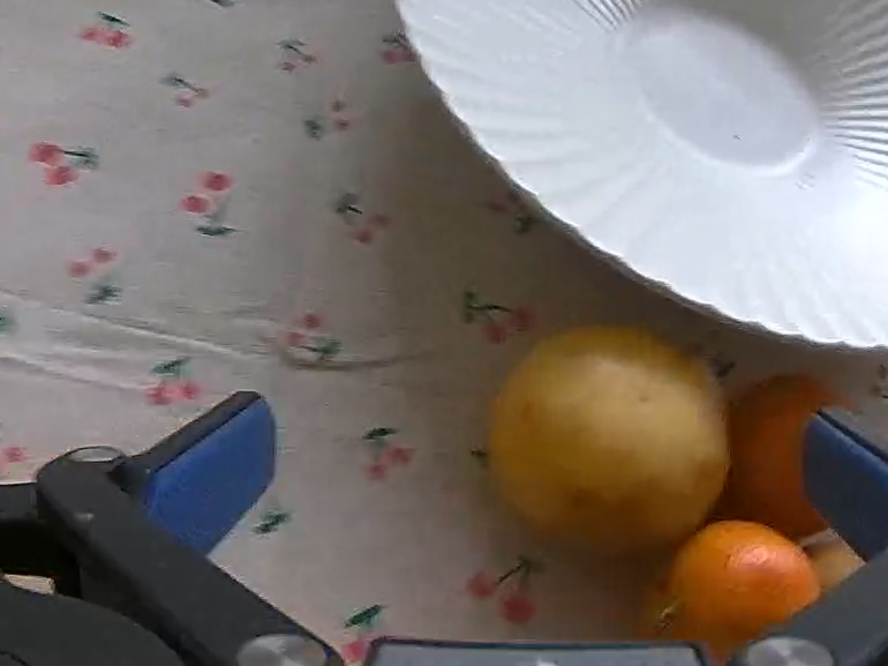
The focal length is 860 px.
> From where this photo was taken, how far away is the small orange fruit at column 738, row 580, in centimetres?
15.0
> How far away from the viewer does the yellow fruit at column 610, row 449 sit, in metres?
0.156
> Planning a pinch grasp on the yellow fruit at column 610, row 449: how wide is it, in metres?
0.047
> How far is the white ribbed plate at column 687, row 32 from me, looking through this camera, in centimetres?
27.2
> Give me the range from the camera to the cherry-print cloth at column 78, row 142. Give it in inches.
7.7
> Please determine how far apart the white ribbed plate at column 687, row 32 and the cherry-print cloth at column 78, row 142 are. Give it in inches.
7.3
